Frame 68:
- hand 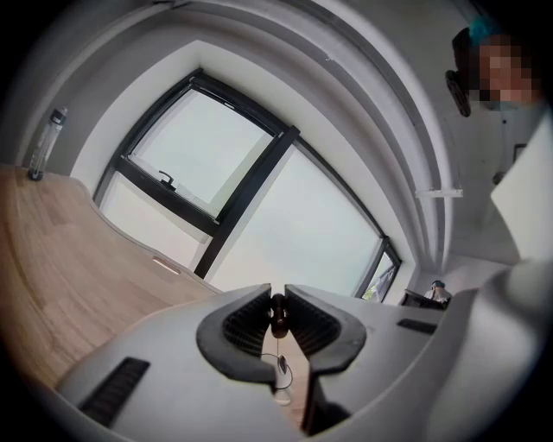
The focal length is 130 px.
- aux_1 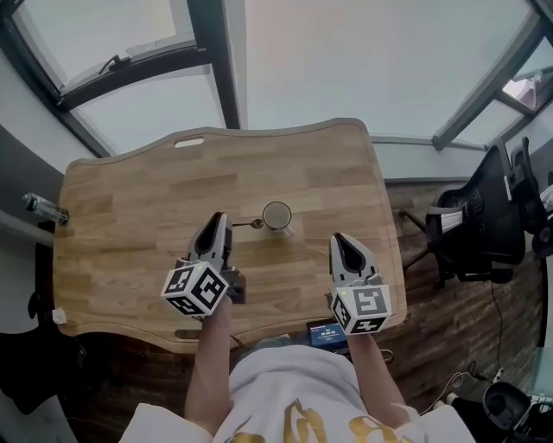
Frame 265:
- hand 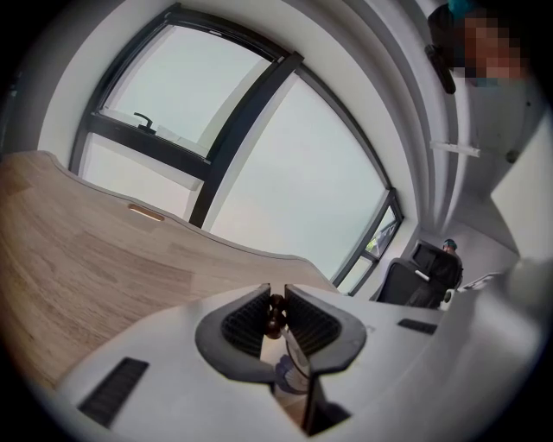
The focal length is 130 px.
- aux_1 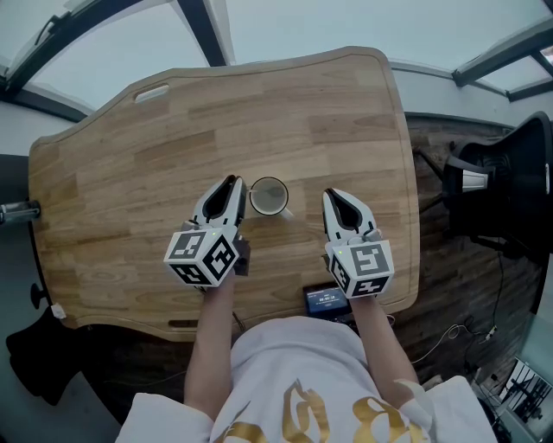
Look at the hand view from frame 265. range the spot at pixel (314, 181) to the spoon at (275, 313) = 95.1 centimetres
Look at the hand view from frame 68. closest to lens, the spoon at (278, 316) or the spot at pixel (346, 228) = the spoon at (278, 316)
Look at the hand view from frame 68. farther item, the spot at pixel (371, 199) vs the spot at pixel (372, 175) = the spot at pixel (371, 199)
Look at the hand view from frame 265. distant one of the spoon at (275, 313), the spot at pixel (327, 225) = the spot at pixel (327, 225)
